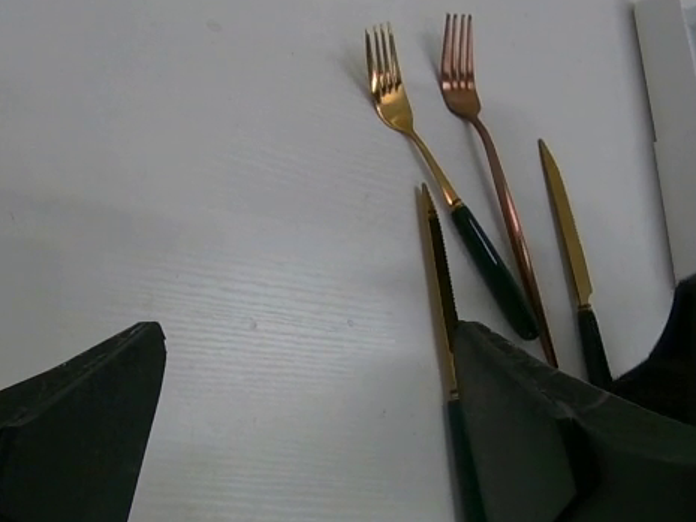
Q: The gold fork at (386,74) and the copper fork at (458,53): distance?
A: Around 6.0 cm, point to point.
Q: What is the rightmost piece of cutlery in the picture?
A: A gold knife with a dark handle
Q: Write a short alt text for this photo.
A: Two forks and two knives lie on a white surface near the dark jaws of a gripper.
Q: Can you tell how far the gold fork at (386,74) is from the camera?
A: The gold fork at (386,74) sits about 33.1 cm away.
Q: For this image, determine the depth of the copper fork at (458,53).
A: Maybe 36.2 cm.
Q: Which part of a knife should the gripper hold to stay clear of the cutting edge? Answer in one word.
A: Handle
